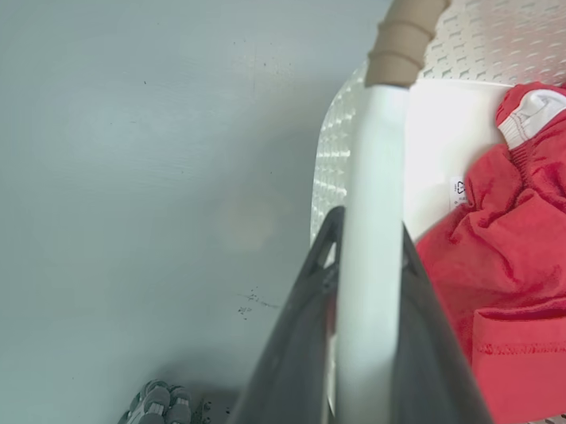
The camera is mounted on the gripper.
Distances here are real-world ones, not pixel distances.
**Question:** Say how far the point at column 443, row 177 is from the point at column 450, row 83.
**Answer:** About 54 mm, straight-line.

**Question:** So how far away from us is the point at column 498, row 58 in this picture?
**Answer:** Maybe 182 mm.

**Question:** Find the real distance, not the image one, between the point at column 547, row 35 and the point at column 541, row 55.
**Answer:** Close to 21 mm.

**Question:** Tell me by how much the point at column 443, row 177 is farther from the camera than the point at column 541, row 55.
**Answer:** 38 mm.

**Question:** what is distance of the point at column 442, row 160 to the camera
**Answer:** It's about 214 mm away.

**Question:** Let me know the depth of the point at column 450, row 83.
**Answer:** It's roughly 206 mm from the lens.

